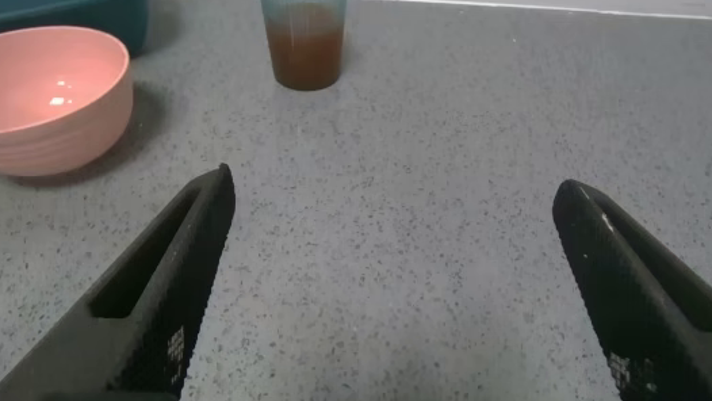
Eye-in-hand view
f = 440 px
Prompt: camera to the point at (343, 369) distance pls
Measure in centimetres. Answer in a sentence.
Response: I'd estimate 25.2 centimetres.

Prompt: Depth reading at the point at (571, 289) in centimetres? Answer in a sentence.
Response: The camera is 29.5 centimetres from the point at (571, 289).

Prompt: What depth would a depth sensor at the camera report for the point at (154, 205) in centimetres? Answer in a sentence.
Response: I'd say 33.6 centimetres.

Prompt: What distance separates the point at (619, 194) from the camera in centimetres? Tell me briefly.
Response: Maybe 36.0 centimetres.

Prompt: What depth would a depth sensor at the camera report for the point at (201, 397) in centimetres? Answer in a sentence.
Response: That's 23.8 centimetres.

